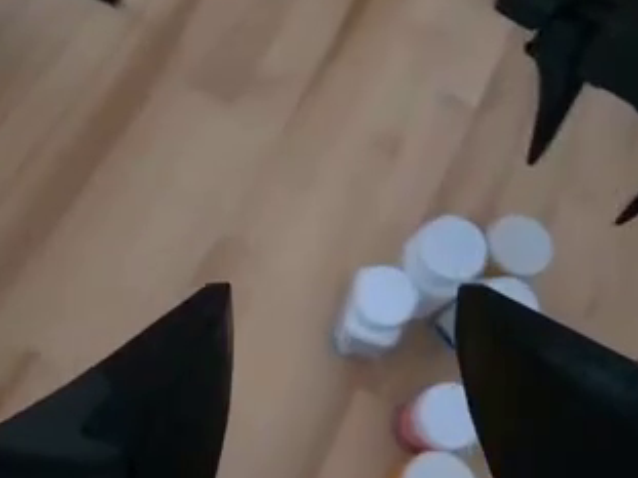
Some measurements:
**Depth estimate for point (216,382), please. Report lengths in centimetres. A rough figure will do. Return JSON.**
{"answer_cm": 9}

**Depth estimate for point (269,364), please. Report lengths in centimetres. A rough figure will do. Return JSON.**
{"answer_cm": 48}

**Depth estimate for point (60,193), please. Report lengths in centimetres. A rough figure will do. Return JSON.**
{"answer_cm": 50}

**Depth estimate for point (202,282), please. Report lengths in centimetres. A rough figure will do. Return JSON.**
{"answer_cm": 49}

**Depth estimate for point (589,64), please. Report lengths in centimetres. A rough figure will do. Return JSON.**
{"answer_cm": 31}

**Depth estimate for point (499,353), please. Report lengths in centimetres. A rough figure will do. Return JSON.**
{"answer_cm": 9}

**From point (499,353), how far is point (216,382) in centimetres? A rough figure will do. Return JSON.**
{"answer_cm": 4}

